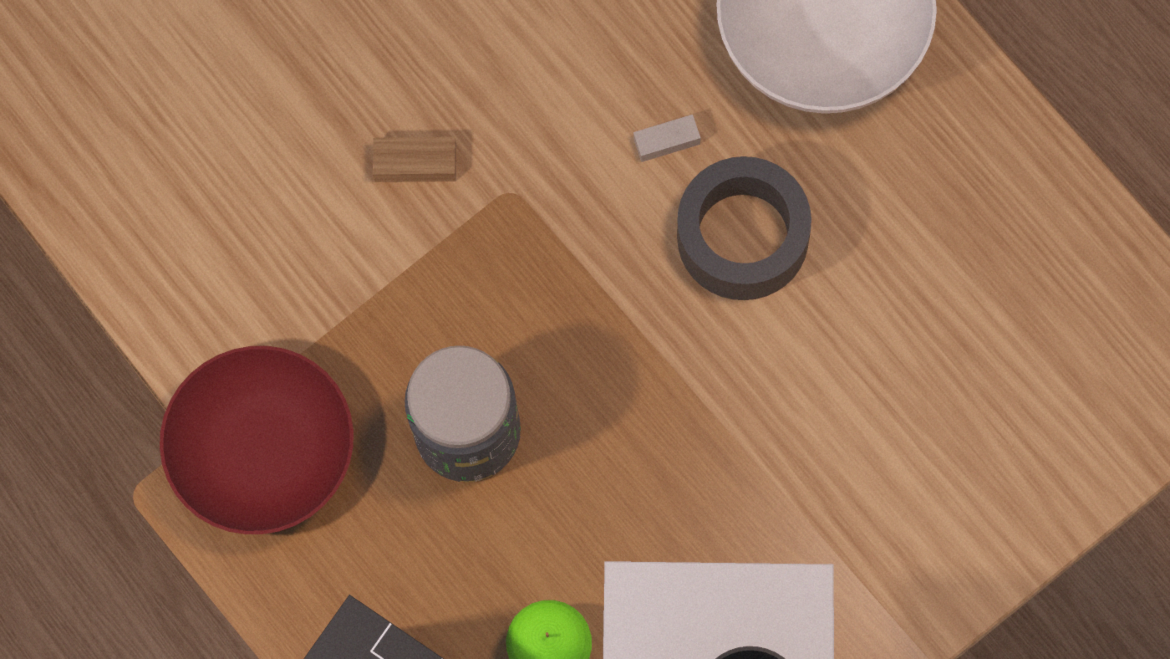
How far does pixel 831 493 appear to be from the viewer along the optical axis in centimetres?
250.4

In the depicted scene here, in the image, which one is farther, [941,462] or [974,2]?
[974,2]

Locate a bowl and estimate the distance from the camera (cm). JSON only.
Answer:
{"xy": [256, 440], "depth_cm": 252.5}

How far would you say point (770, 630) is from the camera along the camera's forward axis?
2.25 metres

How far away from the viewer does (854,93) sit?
8.474 ft

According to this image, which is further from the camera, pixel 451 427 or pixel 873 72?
pixel 873 72

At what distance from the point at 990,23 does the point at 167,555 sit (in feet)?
3.79

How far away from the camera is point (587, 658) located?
2432 millimetres

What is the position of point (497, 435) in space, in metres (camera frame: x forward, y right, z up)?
(2.417, -0.070, -0.085)

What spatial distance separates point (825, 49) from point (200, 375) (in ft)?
1.99

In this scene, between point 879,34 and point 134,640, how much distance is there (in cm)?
126.9

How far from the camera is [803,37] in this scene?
2.61 m

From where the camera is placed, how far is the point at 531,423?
2.53 meters

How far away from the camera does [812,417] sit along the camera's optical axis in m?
2.52

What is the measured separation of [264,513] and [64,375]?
1.07 m

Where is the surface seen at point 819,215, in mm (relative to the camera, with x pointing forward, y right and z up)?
(2572, 200, 97)

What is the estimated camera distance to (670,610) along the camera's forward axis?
2.26 metres

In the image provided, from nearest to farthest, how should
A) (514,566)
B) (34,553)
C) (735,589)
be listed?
(735,589) → (514,566) → (34,553)
